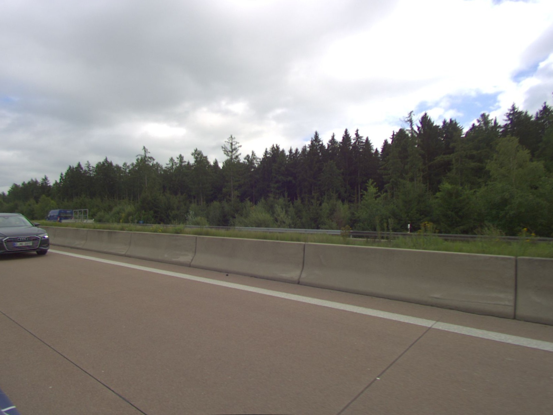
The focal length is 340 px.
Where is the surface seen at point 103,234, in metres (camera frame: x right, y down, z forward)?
(-6.51, 0.99, 12.57)

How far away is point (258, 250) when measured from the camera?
7834 millimetres

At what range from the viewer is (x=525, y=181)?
33.4 m

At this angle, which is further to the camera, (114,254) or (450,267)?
(114,254)

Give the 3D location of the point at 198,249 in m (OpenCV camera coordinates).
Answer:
(-2.09, 1.10, 9.13)

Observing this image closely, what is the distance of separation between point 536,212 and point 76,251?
124 feet

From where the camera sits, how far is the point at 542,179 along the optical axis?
1278 inches

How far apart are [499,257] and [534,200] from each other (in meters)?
33.0

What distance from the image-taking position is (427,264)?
5678 mm

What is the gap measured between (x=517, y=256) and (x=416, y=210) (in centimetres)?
3689

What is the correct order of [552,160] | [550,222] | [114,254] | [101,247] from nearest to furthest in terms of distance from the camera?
[114,254] < [101,247] < [550,222] < [552,160]

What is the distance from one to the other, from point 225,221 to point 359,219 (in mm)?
24223

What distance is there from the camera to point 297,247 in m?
7.19

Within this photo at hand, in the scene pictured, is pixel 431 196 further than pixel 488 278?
Yes

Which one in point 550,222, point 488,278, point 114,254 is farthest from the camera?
point 550,222

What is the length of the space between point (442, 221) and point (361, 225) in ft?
28.5

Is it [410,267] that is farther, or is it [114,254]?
[114,254]

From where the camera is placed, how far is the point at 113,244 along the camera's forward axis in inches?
473

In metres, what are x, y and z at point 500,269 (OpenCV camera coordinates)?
(3.14, 0.84, 5.08)

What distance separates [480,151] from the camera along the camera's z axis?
7570cm

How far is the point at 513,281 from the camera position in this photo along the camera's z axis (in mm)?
4994

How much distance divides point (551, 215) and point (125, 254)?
119ft

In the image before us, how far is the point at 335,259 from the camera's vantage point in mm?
6649
